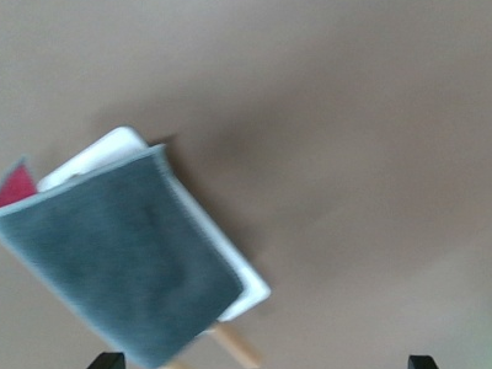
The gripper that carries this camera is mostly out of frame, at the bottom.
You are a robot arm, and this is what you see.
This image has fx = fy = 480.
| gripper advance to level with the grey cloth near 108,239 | 19.4cm. |
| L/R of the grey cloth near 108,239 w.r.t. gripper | Left. |
